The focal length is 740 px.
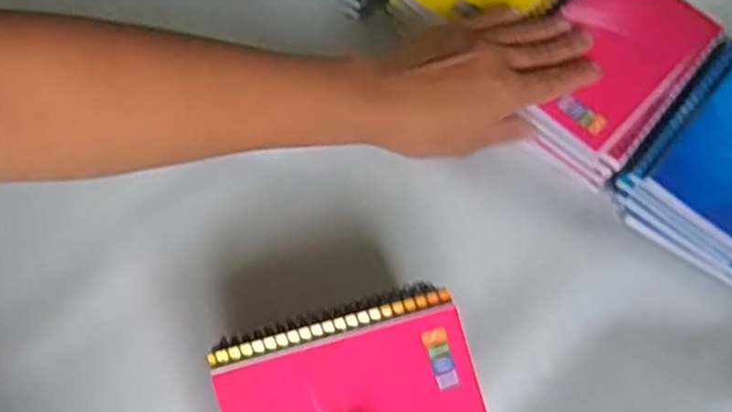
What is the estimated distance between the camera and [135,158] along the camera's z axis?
35.0 centimetres

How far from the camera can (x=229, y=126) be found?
361mm

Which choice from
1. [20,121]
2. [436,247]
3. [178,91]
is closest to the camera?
[20,121]

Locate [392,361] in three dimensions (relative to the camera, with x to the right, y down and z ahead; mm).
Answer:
(13, 80, 375)

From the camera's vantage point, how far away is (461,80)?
16.57 inches

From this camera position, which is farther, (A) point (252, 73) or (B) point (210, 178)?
(B) point (210, 178)

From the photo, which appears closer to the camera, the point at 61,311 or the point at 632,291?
the point at 61,311

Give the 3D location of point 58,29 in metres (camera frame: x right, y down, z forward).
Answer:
(-0.132, -0.076, 0.308)

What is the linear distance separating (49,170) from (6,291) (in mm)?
135

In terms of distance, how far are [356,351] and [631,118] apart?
234mm

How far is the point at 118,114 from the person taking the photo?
12.96 inches

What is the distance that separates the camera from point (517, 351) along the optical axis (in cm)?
46.2

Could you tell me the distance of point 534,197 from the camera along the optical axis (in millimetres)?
497

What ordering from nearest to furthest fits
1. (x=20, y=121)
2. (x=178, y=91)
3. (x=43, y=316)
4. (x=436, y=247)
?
(x=20, y=121)
(x=178, y=91)
(x=43, y=316)
(x=436, y=247)

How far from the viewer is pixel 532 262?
48.3 cm

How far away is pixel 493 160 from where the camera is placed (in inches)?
19.65

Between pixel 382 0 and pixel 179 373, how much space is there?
29.5 centimetres

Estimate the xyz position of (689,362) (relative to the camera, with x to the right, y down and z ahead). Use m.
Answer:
(0.194, 0.096, 0.465)

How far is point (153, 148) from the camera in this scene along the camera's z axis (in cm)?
35.0

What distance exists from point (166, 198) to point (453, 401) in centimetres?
21.3

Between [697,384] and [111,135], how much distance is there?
0.37m

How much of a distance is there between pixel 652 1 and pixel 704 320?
206mm

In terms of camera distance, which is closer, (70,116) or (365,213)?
(70,116)
